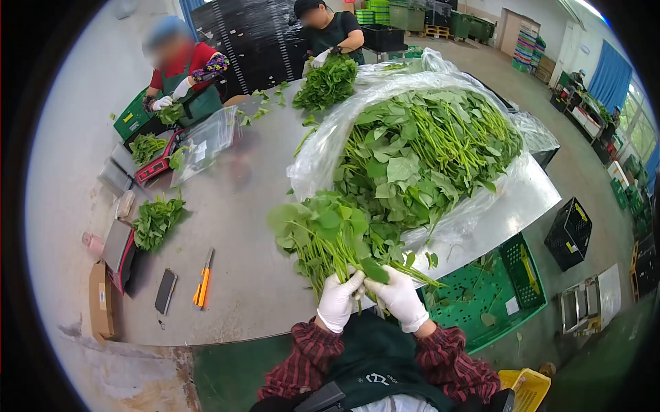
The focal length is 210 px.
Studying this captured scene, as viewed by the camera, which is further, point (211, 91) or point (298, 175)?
point (211, 91)

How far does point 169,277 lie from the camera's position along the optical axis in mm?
527

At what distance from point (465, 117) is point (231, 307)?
0.83 metres

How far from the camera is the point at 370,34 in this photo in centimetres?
186.4

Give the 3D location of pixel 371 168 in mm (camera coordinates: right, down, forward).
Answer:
(54, -114, 490)

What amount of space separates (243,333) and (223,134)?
3.058 feet

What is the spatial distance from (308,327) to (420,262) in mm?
335

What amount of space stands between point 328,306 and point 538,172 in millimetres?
1014

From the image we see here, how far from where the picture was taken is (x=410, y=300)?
0.31 metres

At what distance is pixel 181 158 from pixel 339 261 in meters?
1.17

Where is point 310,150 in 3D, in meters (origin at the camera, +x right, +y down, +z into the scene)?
(-0.115, -0.197, 0.600)

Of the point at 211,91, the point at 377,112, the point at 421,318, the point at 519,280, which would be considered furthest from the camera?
the point at 211,91

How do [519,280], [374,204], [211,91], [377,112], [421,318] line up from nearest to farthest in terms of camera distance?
[421,318] < [377,112] < [374,204] < [519,280] < [211,91]

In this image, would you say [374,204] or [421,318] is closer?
[421,318]

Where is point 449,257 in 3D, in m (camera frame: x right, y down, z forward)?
(0.277, 0.113, 0.528)

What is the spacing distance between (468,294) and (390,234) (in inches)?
25.91

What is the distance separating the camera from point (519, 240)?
79.0cm

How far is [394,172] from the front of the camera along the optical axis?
0.46 meters

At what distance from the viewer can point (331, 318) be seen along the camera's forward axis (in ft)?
1.06

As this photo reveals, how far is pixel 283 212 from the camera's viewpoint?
1.092 feet

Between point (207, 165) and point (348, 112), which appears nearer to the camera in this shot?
point (348, 112)

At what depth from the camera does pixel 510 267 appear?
2.842ft

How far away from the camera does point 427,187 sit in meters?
0.45
